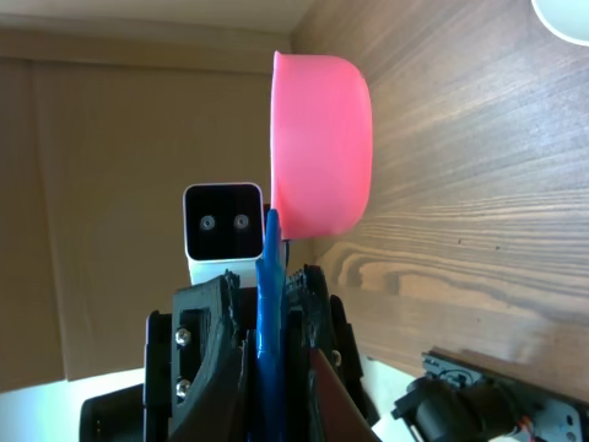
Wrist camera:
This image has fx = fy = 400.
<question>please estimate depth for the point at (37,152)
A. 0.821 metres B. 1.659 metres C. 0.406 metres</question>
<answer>A</answer>
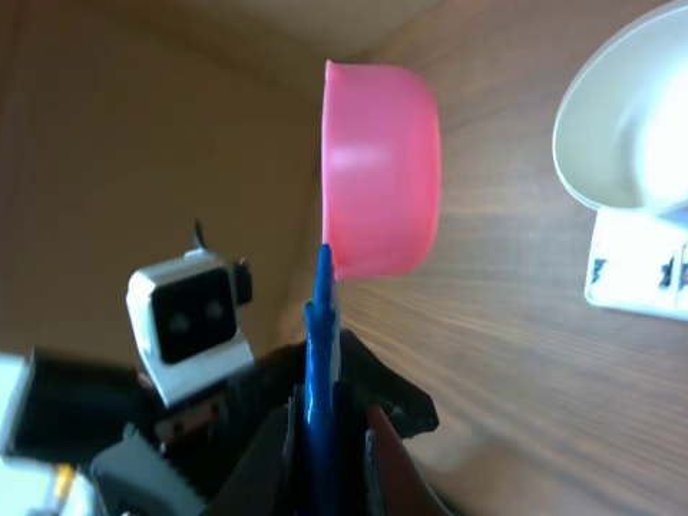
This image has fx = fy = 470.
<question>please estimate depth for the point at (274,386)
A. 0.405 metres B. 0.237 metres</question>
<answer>B</answer>
